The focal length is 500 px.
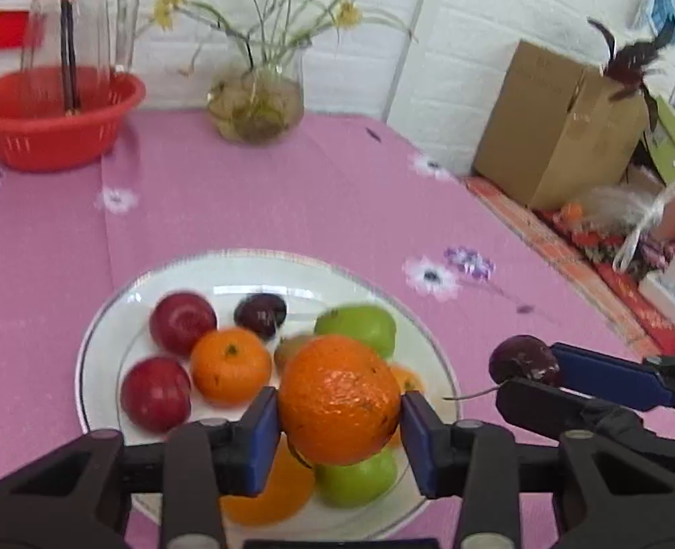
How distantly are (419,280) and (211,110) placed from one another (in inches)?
11.55

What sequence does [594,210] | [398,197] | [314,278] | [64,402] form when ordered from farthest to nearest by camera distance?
[594,210] → [398,197] → [314,278] → [64,402]

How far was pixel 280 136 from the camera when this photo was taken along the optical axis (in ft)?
1.79

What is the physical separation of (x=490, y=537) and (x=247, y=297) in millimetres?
241

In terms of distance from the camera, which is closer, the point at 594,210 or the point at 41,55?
the point at 41,55

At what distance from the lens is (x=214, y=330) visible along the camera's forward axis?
0.862 feet

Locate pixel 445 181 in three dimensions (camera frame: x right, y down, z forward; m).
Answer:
(0.126, -0.109, 0.568)

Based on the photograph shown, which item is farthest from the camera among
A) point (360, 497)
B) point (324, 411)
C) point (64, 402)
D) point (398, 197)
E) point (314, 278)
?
point (398, 197)

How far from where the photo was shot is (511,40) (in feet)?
2.33

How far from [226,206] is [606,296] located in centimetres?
51.1

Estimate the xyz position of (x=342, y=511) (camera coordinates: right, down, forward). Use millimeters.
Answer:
(2, 110, 213)

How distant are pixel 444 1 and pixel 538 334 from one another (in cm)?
49.9

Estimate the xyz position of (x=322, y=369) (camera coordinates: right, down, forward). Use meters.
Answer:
(-0.004, 0.025, 0.132)

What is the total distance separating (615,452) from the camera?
81 mm

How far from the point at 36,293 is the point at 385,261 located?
0.879 feet

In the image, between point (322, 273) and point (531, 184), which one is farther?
point (531, 184)

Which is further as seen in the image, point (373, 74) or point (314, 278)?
point (373, 74)

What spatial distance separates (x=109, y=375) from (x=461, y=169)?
2.430 feet

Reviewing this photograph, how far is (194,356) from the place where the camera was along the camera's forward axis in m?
0.24

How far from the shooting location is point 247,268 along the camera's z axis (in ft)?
1.03

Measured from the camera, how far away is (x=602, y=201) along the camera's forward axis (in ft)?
2.33

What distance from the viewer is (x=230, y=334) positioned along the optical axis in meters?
0.24

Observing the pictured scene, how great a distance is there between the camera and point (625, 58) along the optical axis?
657 millimetres
